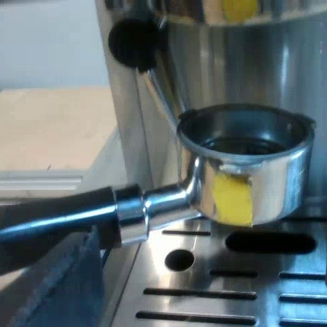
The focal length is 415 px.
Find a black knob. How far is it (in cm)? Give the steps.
Location: (132, 41)
Opposite edges: (108, 40), (156, 48)
Apparent size = sqrt((156 - 108)^2 + (48 - 40)^2) = 49 px
Real size ≈ 2.8 cm
Depth = focal length * real size / apparent size = 415 * 2.8 / 49 = 23.7 cm
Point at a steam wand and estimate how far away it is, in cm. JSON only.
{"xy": [158, 96], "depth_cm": 25.5}
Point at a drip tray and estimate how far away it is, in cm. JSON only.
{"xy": [255, 287], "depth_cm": 24.0}
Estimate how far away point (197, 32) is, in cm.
24.6
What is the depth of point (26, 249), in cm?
17.8
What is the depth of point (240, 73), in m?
0.257
